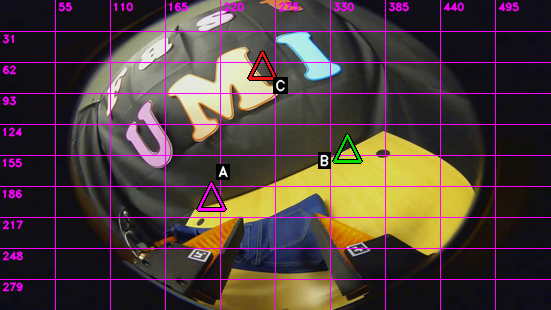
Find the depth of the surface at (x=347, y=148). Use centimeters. 57.8
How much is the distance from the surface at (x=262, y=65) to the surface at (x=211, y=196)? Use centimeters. 69.8
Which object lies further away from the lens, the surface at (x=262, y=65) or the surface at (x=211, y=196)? surface at (x=211, y=196)
